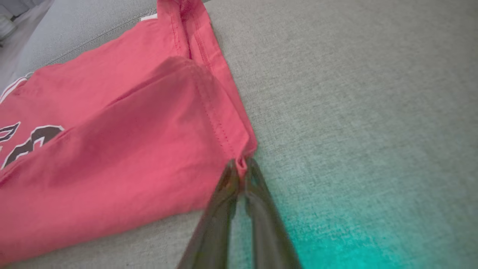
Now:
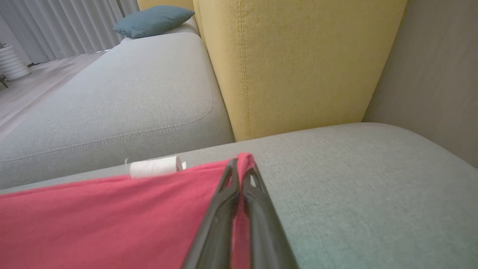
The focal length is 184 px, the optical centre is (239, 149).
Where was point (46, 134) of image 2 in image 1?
[54, 40]
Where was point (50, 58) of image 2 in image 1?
[28, 5]
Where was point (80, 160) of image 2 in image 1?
hidden
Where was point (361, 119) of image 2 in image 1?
out of view
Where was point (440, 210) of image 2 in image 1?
out of view
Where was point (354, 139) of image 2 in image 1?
out of view
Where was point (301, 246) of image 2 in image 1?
[319, 18]
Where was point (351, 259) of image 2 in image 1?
[370, 16]
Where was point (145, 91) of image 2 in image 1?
out of view
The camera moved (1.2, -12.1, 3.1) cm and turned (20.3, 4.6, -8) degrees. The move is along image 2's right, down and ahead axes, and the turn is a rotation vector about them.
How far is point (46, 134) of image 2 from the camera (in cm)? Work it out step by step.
In image 1: (54, 40)
Lens distortion: too large to triangulate
Depth ≈ 38.6 cm
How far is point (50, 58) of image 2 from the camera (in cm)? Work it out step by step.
In image 1: (28, 5)
Lens distortion: too large to triangulate
Depth ≈ 273.1 cm
